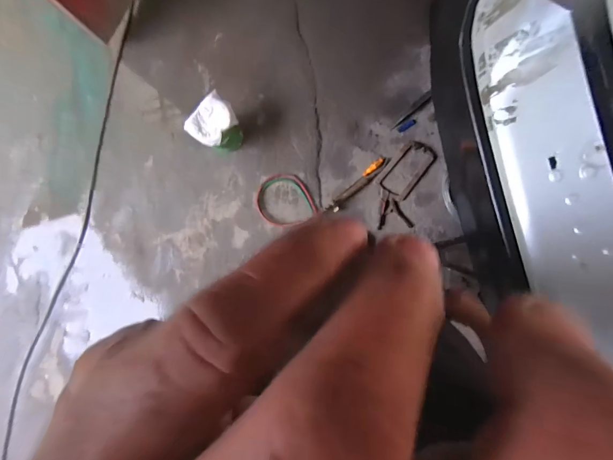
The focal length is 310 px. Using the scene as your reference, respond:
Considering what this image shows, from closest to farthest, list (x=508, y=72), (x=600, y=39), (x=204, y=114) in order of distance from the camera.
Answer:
(x=600, y=39), (x=508, y=72), (x=204, y=114)

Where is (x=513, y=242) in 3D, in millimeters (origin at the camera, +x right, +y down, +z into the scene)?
(467, 27, 695)

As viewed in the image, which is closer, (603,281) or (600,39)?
(600,39)

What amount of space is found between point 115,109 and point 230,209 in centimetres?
71.5

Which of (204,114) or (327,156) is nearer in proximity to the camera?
(204,114)

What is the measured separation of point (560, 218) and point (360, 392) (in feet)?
2.28

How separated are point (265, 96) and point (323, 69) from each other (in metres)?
0.29

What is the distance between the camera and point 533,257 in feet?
2.14

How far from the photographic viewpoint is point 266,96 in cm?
141.5

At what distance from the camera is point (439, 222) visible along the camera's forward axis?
1.29 m

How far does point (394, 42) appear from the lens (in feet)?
4.61

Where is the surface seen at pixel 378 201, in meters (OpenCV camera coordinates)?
(0.303, -0.121, 1.302)

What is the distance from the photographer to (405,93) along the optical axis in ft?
4.47

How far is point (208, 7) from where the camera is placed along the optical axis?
1.40 m

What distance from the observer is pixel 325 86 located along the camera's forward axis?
1.35 meters

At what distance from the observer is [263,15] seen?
4.625ft

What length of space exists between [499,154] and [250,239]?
97.2 cm

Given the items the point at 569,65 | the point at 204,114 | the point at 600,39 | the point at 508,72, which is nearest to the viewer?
the point at 600,39

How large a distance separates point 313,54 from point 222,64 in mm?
438

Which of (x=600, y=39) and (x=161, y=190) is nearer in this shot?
(x=600, y=39)

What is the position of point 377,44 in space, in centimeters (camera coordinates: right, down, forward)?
(32.5, -84.9, 140.9)

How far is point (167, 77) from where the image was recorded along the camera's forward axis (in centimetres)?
143.0

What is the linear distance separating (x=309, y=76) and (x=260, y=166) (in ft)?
1.47
